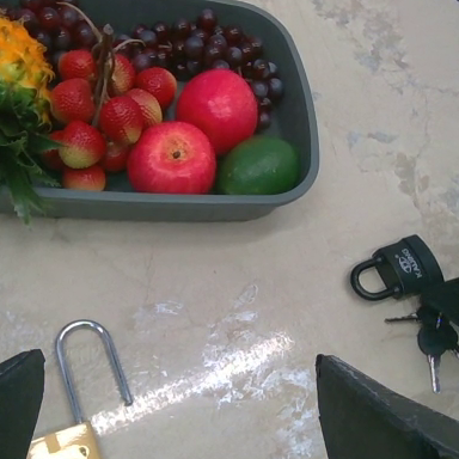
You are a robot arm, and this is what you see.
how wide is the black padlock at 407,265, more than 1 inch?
Yes.
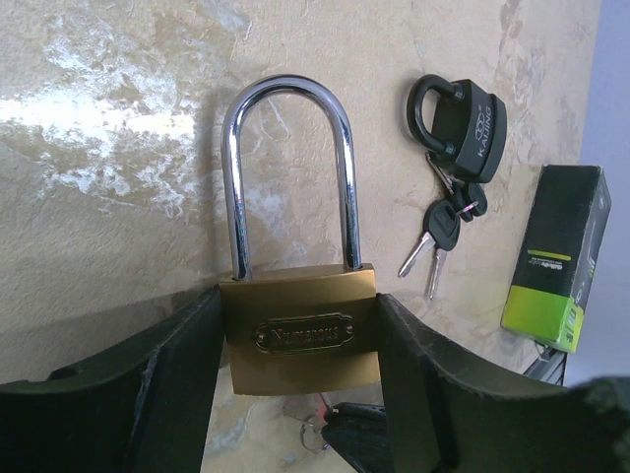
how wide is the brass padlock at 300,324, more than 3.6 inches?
No.
